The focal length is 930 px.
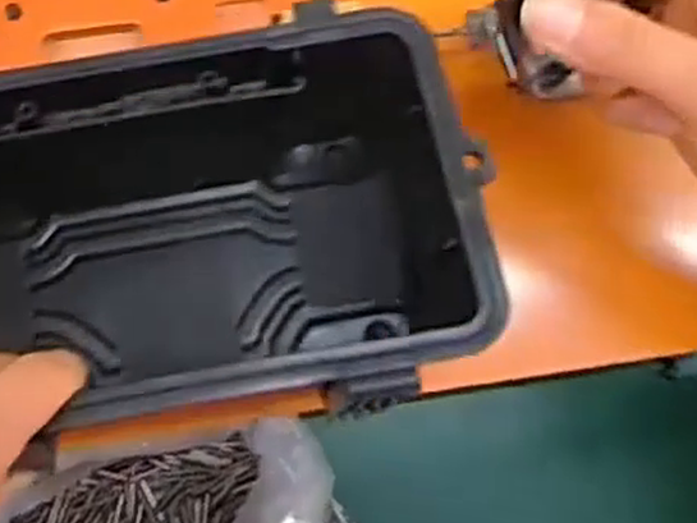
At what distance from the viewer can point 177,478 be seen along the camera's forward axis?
408 millimetres

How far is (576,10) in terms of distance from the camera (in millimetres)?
277

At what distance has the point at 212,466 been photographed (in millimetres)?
411

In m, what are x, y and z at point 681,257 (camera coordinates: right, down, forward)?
(0.129, -0.004, 0.395)

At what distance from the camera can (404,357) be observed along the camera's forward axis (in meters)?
0.249

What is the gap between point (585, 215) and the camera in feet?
1.345

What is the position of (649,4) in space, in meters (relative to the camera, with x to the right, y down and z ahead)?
(0.097, -0.085, 0.315)

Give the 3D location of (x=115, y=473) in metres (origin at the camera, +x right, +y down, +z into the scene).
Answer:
(-0.101, 0.090, 0.404)

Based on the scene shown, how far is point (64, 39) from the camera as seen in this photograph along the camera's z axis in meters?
0.326

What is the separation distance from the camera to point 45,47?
1.065 feet

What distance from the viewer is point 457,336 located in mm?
249

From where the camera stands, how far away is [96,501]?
0.398 metres
